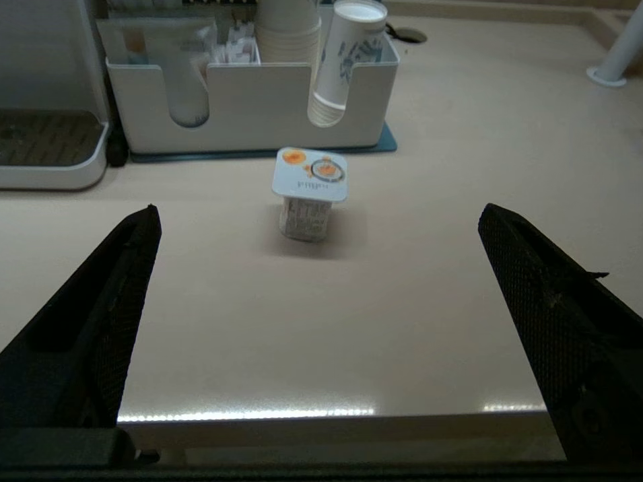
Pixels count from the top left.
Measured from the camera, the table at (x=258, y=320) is 34.6 cm away.
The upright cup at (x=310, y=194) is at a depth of 36.1 cm.
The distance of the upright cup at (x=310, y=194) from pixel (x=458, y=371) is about 17.9 cm.
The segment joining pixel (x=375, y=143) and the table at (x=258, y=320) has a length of 26.0 cm.
